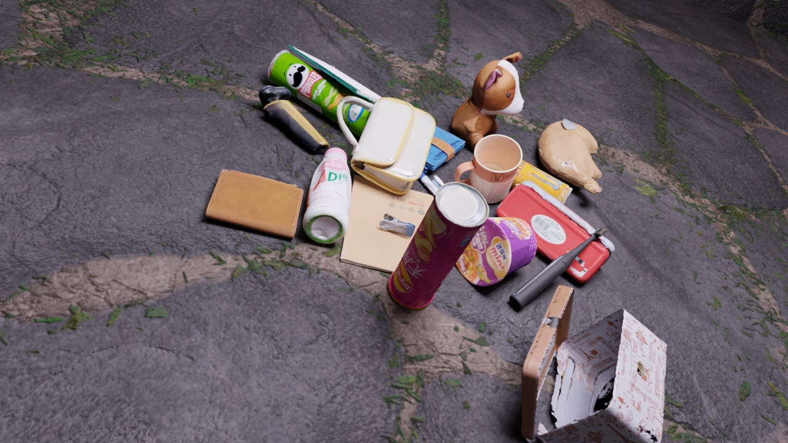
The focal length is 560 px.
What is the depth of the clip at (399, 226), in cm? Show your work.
Edge pixels: (380, 220), (413, 233)
Real span across the view ≈ 5.7 cm
Span in the image = √((413 − 380)² + (233 − 220)²) = 35 px
Depth = focal length × real span / span in the image = 560 × 5.7 / 35 = 91.2 cm
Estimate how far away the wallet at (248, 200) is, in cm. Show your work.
Edge pixels: (211, 194), (299, 216)
Real span across the view ≈ 13.7 cm
Span in the image = √((299 − 211)² + (216 − 194)²) = 91 px
Depth = focal length × real span / span in the image = 560 × 13.7 / 91 = 84.3 cm
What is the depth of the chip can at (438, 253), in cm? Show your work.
Edge pixels: (473, 187), (396, 302)
Real span across the view ≈ 18.5 cm
Span in the image = √((473 − 396)² + (302 − 187)²) = 138 px
Depth = focal length × real span / span in the image = 560 × 18.5 / 138 = 75.1 cm
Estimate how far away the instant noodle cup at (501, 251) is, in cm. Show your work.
Edge pixels: (523, 220), (474, 285)
Real span across the view ≈ 12.9 cm
Span in the image = √((523 − 474)² + (285 − 220)²) = 81 px
Depth = focal length × real span / span in the image = 560 × 12.9 / 81 = 89.2 cm
